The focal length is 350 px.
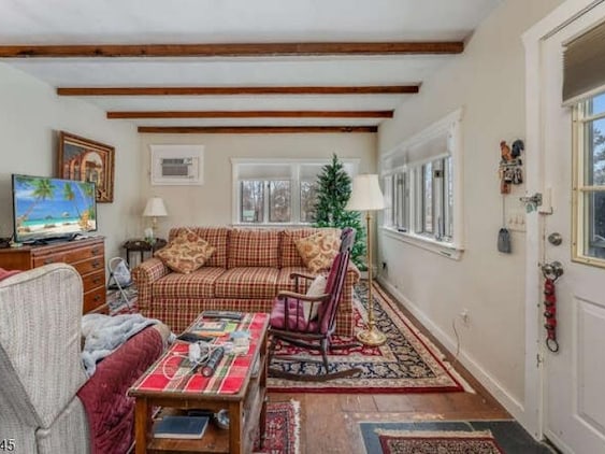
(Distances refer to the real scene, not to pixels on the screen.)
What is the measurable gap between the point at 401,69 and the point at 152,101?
3024 millimetres

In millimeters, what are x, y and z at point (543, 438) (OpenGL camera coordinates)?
(1265, -1110, -1849)

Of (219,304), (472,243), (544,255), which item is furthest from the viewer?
(219,304)

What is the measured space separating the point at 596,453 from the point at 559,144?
141 cm

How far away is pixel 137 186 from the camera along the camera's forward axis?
5.76 m

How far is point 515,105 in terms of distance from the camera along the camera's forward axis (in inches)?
80.1

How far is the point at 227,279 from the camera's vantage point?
3.31 meters

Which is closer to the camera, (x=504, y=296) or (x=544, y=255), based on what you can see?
(x=544, y=255)

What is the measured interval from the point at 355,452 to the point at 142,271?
7.83ft

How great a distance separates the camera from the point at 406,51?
274cm

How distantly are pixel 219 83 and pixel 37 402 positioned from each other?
3.35 meters

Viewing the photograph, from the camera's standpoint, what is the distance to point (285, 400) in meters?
2.22

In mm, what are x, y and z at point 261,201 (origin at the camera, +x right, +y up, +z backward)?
(-695, 428, -5946)

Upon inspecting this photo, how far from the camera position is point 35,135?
11.8ft

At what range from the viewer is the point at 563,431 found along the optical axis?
1.73 metres

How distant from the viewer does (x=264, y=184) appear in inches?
233

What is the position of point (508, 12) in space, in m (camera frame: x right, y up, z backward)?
(1.24, 1.29, -2.12)

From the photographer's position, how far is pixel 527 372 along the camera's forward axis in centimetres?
194

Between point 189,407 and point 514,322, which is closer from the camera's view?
point 189,407

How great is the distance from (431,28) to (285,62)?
126 cm

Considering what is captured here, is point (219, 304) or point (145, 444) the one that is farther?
point (219, 304)

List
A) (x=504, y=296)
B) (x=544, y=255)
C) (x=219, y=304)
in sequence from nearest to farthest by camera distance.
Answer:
(x=544, y=255), (x=504, y=296), (x=219, y=304)

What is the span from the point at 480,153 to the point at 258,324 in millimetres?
1896
